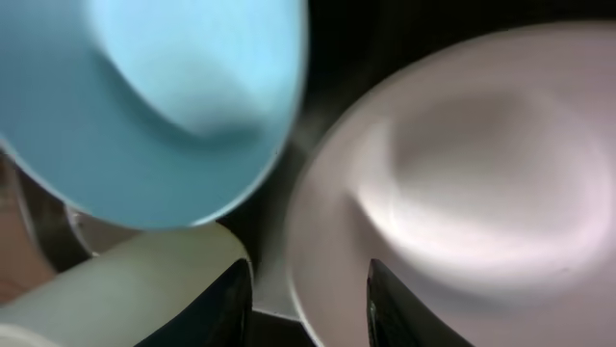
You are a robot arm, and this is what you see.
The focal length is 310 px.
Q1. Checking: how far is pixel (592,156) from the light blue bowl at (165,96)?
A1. 6.5 inches

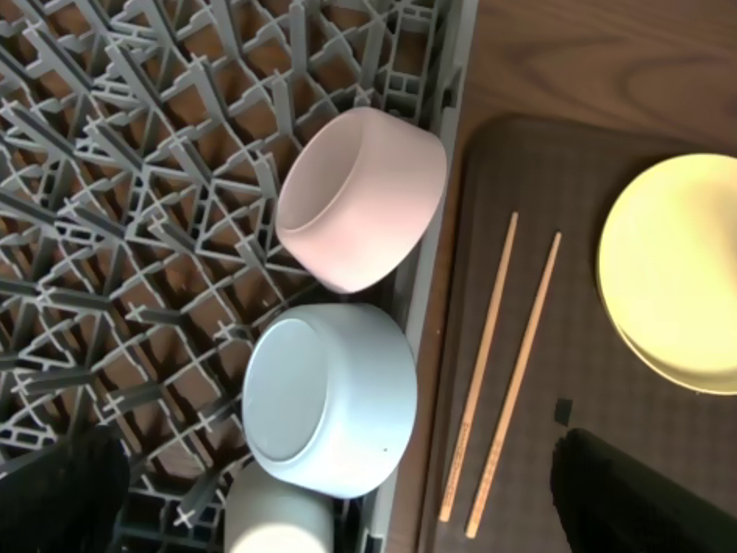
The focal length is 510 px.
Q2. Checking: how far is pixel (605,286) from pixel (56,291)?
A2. 16.2 inches

